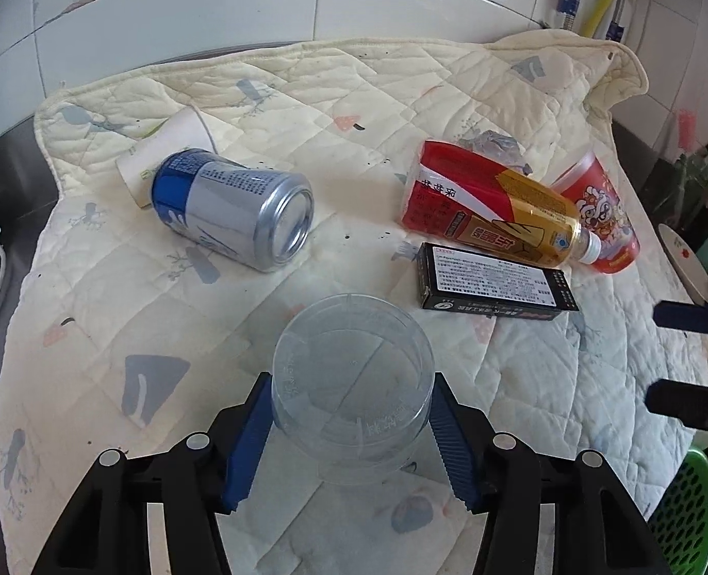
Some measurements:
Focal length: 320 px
Operator: What's the z-distance of the black box at (495, 283) from the camera? (in mm)
Robot: 199
Operator: What's the z-distance of the red printed cup at (602, 222) from the camera? (in mm)
Robot: 220
Operator: What's the z-distance of the quilted cloth at (349, 94) from the camera? (in mm)
Robot: 309
